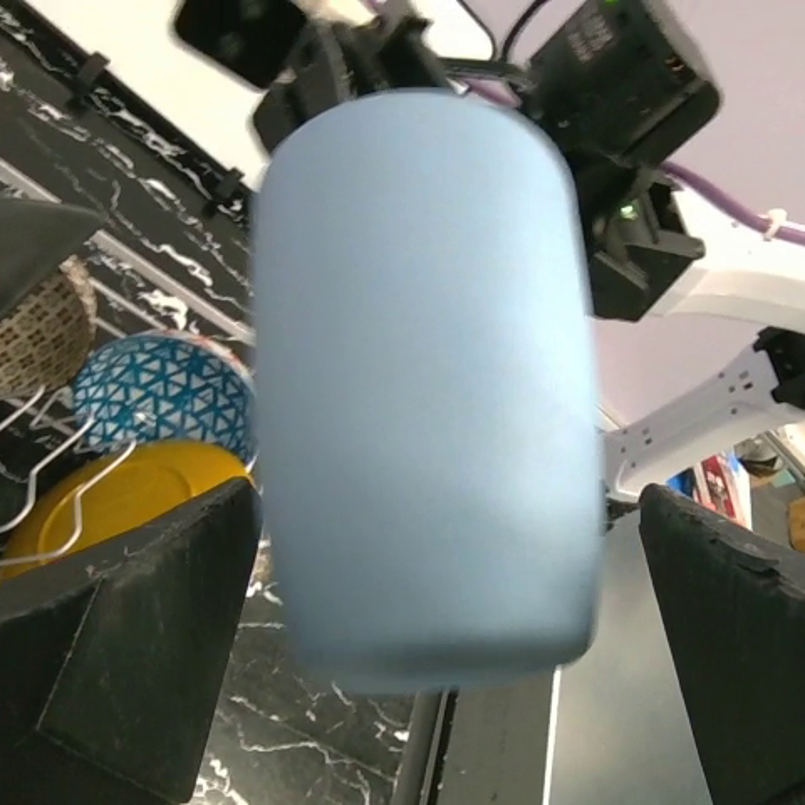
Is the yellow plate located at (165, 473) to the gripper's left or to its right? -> Left.
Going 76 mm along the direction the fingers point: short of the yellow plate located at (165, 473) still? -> Yes.
